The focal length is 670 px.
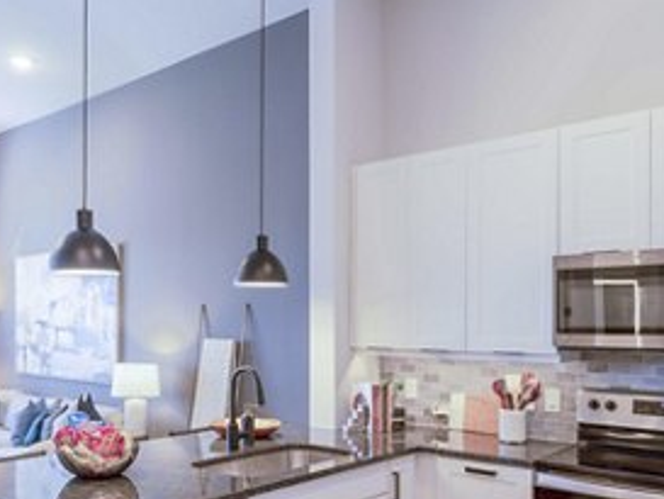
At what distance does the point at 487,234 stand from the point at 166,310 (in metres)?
2.85

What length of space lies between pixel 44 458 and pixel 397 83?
2961mm

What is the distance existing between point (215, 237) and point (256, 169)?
631mm

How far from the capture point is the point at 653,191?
3.01 metres

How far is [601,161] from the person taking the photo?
3152 mm

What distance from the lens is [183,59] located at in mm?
5347

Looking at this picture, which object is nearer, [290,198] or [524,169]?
[524,169]

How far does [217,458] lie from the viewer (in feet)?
9.31

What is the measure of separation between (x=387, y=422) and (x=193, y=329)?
2017 mm

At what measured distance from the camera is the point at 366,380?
12.8ft

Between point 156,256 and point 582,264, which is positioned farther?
point 156,256

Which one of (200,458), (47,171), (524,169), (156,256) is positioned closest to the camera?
(200,458)

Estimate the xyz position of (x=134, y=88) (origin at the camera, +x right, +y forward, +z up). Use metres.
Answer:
(-1.70, 5.74, 1.34)

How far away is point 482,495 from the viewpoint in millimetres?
2990

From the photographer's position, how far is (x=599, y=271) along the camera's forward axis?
3.05 metres

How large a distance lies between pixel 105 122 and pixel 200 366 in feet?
8.35

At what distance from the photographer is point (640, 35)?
348cm

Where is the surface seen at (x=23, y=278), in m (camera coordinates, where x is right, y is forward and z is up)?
(-3.23, 6.68, -0.31)

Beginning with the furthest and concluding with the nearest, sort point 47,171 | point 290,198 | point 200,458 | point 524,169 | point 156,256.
point 47,171, point 156,256, point 290,198, point 524,169, point 200,458

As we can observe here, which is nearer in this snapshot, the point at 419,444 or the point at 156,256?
the point at 419,444

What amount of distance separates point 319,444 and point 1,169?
5.67m

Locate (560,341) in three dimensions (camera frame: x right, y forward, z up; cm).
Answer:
(102, 310, -44)

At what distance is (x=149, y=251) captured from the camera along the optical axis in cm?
545
